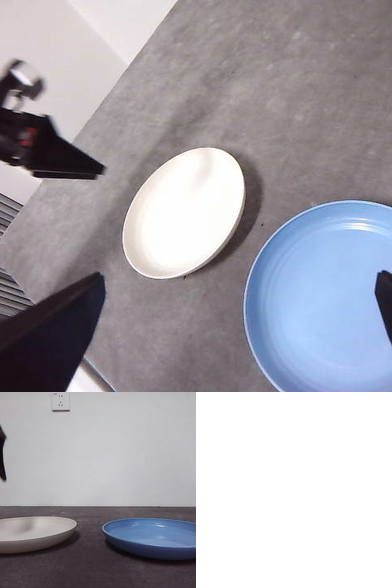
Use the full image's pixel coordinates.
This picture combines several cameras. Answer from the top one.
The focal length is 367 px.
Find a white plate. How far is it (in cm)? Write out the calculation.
Pixel: (185, 212)
Edges: (136, 271), (232, 156)
Size in pixels = sqrt((232 - 136)^2 + (271 - 156)^2) = 150 px
Real size ≈ 19.7 cm
Depth = focal length * real size / size in pixels = 367 * 19.7 / 150 = 48.2 cm
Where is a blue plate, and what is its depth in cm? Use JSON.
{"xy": [352, 298], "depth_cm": 35.6}
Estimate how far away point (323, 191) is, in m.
0.437
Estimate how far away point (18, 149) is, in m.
0.373
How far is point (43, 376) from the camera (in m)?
0.092
